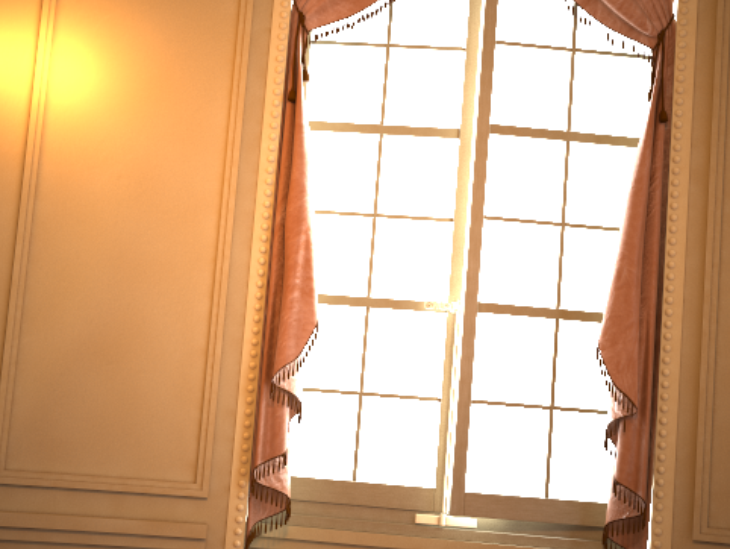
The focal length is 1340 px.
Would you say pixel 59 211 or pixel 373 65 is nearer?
pixel 59 211

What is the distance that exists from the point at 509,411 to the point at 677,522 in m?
0.66

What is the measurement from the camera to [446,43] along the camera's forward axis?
15.8 ft

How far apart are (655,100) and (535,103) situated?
1.45ft

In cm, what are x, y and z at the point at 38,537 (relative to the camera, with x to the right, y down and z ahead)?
(-103, 83, 425)

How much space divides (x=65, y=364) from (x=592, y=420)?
1772mm

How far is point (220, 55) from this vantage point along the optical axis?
4.56 meters

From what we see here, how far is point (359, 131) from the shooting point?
480 centimetres

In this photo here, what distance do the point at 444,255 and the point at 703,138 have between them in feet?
3.17

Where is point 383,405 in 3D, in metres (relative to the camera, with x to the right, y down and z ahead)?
(0.07, 0.46, 4.68)

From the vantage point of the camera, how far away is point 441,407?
4.65 metres

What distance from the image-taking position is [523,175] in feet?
15.3

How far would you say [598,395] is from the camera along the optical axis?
15.1 feet

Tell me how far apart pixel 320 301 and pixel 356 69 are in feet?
2.79

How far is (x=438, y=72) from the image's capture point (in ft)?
15.8

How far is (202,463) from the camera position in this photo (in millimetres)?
4398

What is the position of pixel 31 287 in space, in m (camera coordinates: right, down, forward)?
(-1.08, 0.04, 4.33)

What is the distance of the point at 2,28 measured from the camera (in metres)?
4.36

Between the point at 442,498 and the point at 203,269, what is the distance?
1.13 metres

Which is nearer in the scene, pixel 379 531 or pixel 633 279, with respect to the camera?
pixel 633 279

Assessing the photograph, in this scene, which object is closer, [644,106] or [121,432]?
[121,432]
